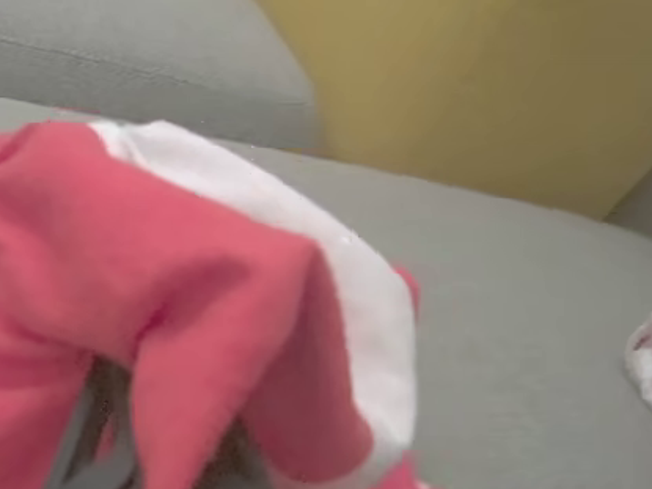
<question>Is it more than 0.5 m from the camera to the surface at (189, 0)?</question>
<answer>yes</answer>
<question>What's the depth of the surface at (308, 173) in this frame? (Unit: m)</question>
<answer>Around 0.466 m.</answer>
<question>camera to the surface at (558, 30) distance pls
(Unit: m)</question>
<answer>The camera is 0.665 m from the surface at (558, 30).</answer>
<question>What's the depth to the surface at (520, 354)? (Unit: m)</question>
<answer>Roughly 0.382 m from the viewpoint.</answer>
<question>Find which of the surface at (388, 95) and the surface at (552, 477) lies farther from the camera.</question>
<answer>The surface at (388, 95) is more distant.</answer>
